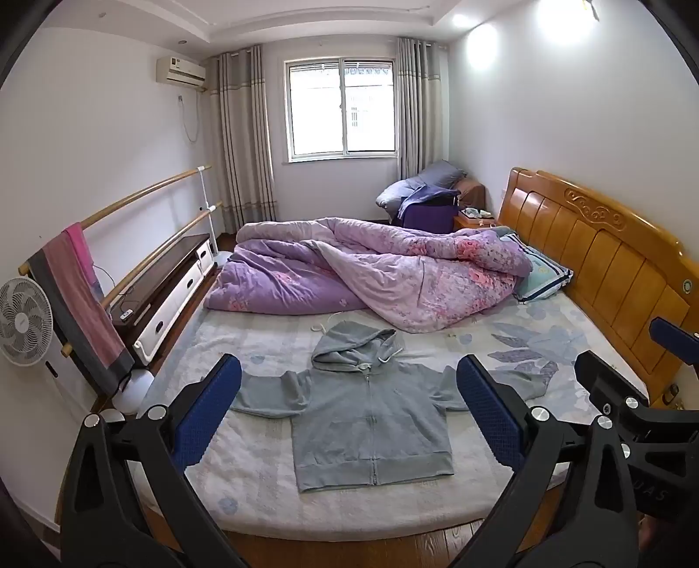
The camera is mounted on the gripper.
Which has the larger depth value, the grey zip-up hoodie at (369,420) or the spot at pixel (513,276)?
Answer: spot at pixel (513,276)
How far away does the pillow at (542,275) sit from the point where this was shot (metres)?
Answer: 1.23
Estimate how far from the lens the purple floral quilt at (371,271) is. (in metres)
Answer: 1.24
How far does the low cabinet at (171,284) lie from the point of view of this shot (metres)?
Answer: 1.87
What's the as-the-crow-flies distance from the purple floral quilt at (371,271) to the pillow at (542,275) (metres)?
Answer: 0.99
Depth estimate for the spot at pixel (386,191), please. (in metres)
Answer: 3.02
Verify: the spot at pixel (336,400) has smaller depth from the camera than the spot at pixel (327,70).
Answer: Yes.
